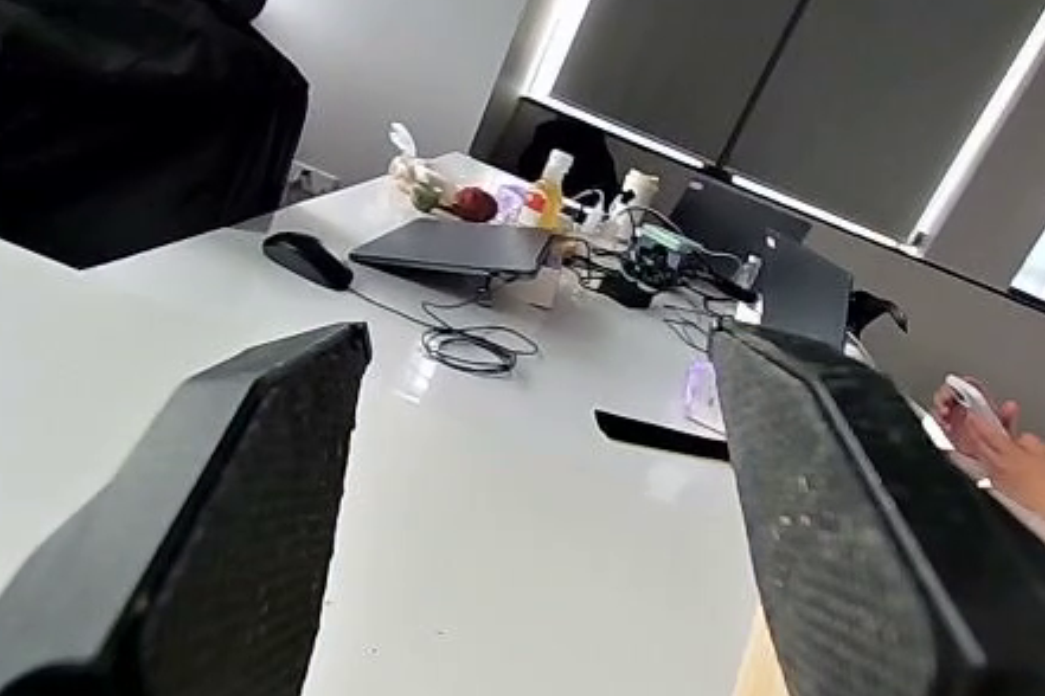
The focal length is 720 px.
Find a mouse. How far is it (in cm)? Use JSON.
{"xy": [297, 252], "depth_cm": 78.5}
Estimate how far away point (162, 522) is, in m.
0.058
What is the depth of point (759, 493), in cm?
8.3
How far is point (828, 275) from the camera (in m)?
0.959
